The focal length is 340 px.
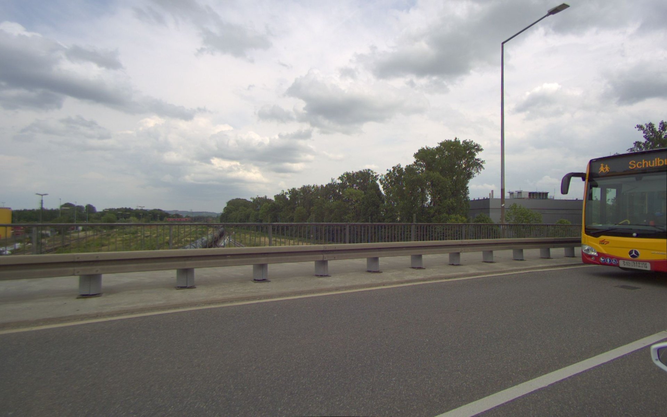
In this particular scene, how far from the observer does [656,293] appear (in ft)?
20.7

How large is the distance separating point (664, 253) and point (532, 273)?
2.86 metres

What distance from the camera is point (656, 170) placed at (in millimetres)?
8059

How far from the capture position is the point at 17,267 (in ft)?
14.9

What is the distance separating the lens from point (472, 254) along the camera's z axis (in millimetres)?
10359

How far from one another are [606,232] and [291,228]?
8278mm

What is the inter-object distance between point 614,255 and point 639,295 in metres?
2.93

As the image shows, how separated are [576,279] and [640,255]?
6.86 feet

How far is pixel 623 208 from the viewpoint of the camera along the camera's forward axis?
32.9 ft

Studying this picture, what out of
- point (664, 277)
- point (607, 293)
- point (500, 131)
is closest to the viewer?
point (607, 293)

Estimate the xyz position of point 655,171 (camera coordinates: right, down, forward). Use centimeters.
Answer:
(755, -89, 807)

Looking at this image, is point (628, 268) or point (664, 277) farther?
point (628, 268)

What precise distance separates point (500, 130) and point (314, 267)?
11385 mm

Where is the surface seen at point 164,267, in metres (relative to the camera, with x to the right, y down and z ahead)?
(-3.56, 1.11, 7.07)

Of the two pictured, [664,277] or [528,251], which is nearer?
[664,277]

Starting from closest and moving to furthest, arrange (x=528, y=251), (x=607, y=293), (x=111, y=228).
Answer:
(x=607, y=293)
(x=111, y=228)
(x=528, y=251)

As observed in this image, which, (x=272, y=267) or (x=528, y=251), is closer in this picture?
(x=272, y=267)

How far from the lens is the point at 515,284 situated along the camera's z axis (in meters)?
6.79

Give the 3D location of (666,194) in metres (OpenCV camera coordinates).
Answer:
(9.53, -0.46, 9.85)

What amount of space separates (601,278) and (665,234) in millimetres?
1816

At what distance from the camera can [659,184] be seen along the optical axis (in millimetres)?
8093

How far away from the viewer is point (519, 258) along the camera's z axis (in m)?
9.93

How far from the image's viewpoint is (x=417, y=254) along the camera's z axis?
8.45 metres
